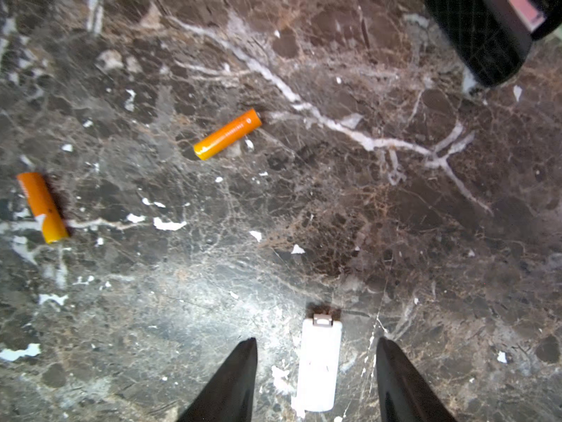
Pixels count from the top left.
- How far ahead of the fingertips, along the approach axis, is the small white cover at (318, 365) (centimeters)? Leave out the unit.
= 3.4
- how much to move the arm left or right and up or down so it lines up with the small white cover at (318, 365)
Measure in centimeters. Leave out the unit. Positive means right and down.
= [+0.4, +5.9]
